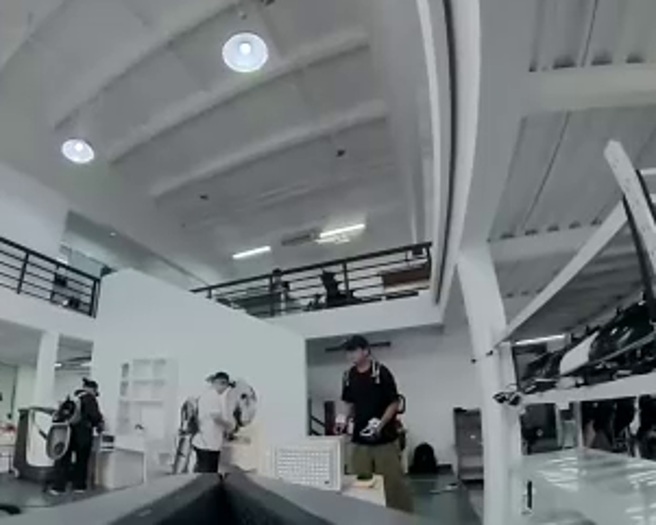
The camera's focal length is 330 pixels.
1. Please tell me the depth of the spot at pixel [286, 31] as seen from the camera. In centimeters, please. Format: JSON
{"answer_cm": 422.1}
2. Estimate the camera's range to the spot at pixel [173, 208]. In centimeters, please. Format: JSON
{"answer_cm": 708.1}
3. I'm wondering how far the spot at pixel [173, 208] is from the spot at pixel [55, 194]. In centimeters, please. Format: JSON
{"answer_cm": 280.4}
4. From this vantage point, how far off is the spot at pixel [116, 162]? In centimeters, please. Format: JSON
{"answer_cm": 558.8}
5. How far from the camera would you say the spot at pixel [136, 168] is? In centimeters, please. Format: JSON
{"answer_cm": 587.4}
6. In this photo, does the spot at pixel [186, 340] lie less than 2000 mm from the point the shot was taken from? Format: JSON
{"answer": false}
